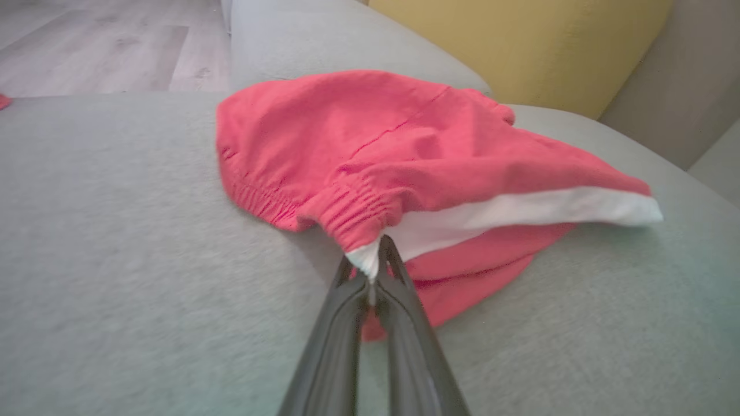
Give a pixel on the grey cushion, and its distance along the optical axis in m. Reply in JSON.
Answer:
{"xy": [115, 260], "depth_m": 0.130}

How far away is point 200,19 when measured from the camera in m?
1.897

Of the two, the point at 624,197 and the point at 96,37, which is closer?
the point at 624,197

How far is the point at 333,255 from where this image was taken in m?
0.155

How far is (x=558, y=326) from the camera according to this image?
155 millimetres

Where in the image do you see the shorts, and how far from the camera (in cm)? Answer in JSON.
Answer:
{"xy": [405, 144], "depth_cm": 15.9}

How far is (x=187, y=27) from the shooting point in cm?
170.5

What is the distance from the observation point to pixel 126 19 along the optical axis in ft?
5.414

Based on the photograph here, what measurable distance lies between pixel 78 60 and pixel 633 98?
2031mm

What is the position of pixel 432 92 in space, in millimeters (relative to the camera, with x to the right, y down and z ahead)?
(46, -96, 211)

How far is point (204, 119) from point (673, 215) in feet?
1.507

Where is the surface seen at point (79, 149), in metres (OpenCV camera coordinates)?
(-0.199, -0.049, 0.183)

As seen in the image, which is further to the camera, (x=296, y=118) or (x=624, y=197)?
(x=624, y=197)

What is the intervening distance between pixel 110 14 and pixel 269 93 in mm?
2529

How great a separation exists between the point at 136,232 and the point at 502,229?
0.206 metres

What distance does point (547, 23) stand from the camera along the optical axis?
23.18 inches

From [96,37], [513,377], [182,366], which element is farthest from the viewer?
[96,37]

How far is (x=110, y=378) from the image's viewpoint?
100mm

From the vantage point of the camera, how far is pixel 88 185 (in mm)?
160
